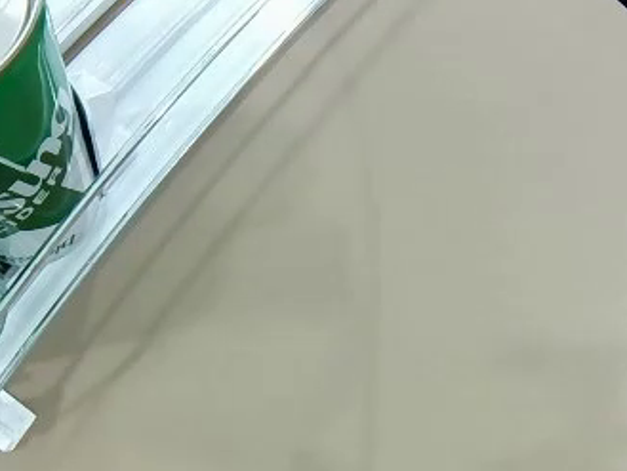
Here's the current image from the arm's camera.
the spot at (187,252) camera depth (mm): 270
the spot at (40,155) range from camera (mm): 175
depth at the spot at (321,388) (mm): 264
